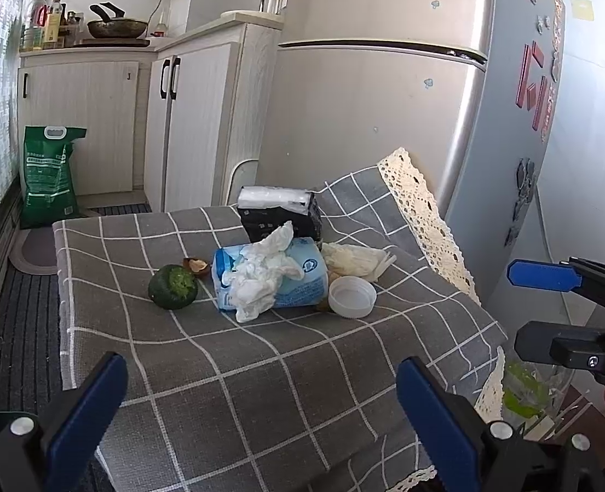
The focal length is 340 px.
Estimate how far the surface at (200, 165) lies from the surface at (220, 74) in the physical scene. (Unit: cm) Answer in JSON. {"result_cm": 22.2}
Work out whether the surface at (139, 330) or the silver fridge at (398, 63) is the more distant one. Answer in JSON. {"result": "silver fridge at (398, 63)"}
Out of the surface at (163, 4) and the blue tissue pack at (294, 282), which one is the farther away? Answer in JSON. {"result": "surface at (163, 4)"}
Find the white round lid. Give the pixel, then the depth in cm. Answer in JSON. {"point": [352, 297], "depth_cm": 21.6}
What depth does the camera see the surface at (40, 356) at (cm)? Answer in JSON. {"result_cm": 56.5}
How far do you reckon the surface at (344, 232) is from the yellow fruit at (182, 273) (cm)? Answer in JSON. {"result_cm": null}
I'd like to know which is nearer the camera: the table at (272, 392) or the surface at (405, 426). Answer in JSON. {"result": "table at (272, 392)"}
